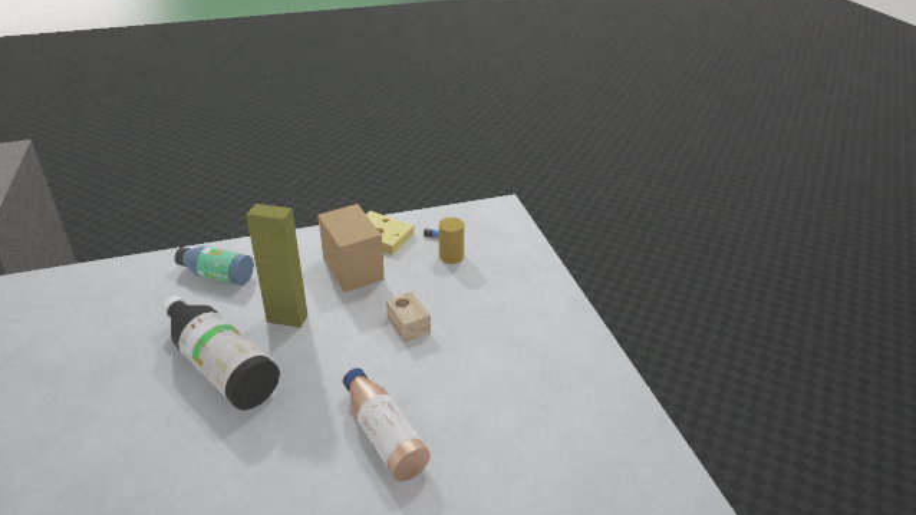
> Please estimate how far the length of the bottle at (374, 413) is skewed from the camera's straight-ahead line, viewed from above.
33°
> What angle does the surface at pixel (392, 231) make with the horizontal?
1°
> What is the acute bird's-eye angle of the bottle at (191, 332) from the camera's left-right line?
43°
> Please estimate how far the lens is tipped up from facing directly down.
52°
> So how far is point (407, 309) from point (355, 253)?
0.124 m
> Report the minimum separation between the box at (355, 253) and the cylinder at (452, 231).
0.102 m
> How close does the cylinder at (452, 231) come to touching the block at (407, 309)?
0.120 m
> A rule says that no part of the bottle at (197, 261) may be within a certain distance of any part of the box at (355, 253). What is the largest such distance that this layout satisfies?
0.110 m
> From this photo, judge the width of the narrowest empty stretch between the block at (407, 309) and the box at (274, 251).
0.119 m
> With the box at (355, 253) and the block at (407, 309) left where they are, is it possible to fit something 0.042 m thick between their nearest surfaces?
Yes
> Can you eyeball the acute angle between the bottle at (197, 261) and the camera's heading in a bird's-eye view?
73°
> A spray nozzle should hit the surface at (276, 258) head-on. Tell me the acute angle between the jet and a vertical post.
90°
